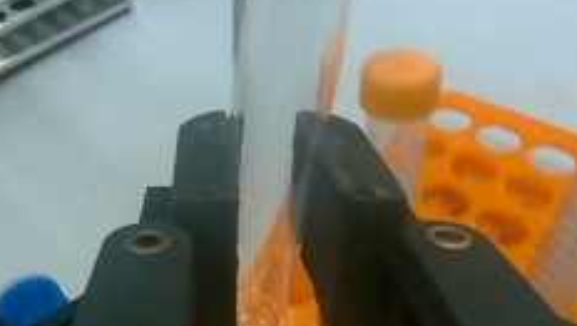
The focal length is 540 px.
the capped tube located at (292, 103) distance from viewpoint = 7.5 cm
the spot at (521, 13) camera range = 40.2 cm
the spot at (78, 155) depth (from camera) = 32.4 cm
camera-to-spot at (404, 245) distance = 7.8 cm
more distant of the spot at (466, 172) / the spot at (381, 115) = the spot at (466, 172)
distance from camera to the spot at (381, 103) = 14.4 cm
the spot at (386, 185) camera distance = 8.1 cm
